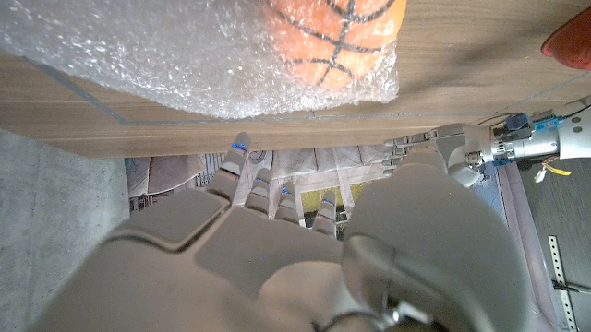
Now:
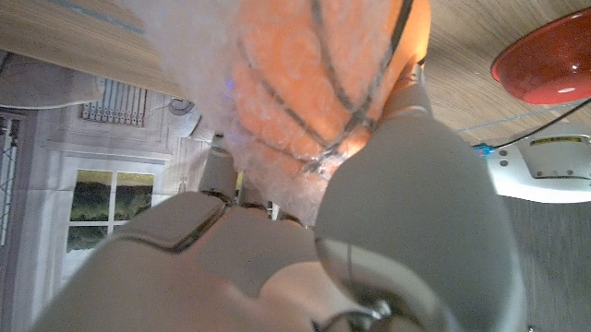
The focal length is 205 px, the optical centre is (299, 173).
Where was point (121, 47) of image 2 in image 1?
[224, 132]
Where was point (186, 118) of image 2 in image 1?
[262, 164]
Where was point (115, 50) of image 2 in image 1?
[219, 135]
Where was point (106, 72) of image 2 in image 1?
[208, 149]
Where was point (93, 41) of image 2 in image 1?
[207, 135]
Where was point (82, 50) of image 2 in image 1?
[198, 141]
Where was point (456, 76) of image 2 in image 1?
[505, 65]
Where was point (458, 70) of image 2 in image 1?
[506, 61]
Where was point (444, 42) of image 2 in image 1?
[486, 50]
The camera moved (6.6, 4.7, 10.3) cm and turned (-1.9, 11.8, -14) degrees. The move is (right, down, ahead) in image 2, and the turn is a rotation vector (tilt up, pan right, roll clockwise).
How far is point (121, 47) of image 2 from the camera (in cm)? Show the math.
Same point in image 1: (224, 132)
Lens distortion: small, but non-square pixels can throw off triangulation
Depth by eye ≈ 39.6 cm
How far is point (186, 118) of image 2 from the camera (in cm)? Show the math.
Same point in image 1: (262, 164)
Lens distortion: small
Corrected for the turn = (262, 164) rotated by (1.9, -11.8, 14) degrees = (221, 142)
Disparity in x = 221 - 186 = 35 px
Pixels from centre = 221 - 299 = -78 px
Depth = (focal length × move right - pixels from centre × move ahead) / disparity = (205 × 6.6 - (-78) × 10.3) / 35 = (1353 - (-803.4)) / 35 = 2156.4 / 35 = 61.6 cm
